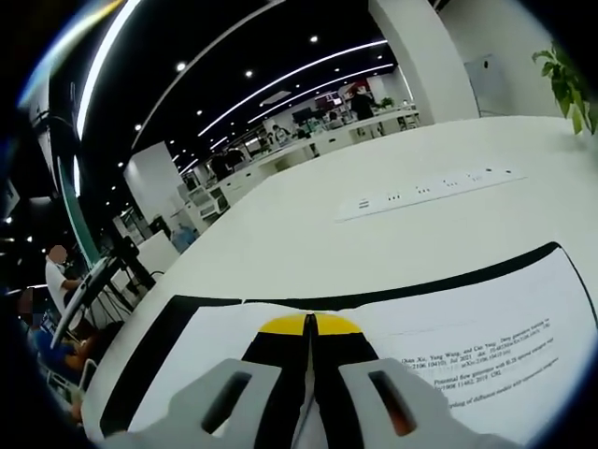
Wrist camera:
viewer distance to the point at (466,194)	0.169 metres
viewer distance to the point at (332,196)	0.331 metres
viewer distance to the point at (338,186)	0.362 metres
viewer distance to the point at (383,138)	0.627 metres
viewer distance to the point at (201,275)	0.289 metres
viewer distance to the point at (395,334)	0.088 metres
